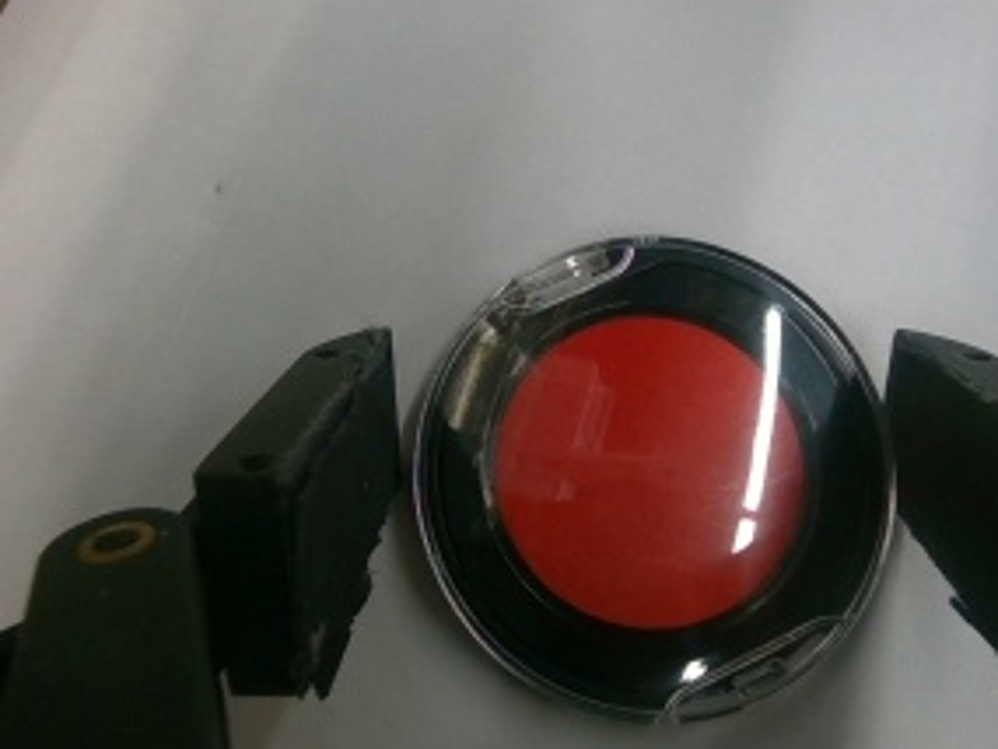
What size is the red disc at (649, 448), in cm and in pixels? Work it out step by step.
Actual size ≈ 4.0 cm
Edge pixels: (649, 316), (649, 628)
Size in pixels = 628 − 316 = 312 px
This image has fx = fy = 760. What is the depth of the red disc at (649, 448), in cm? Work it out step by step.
Distance = focal length × actual size ÷ size in pixels = 760 × 4.0 ÷ 312 = 9.7 cm
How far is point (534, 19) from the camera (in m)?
0.131
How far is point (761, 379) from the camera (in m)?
0.097
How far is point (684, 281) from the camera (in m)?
0.093
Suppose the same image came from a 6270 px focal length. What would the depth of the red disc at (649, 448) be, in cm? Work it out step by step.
Distance = focal length × actual size ÷ size in pixels = 6270 × 4.0 ÷ 312 = 80.4 cm
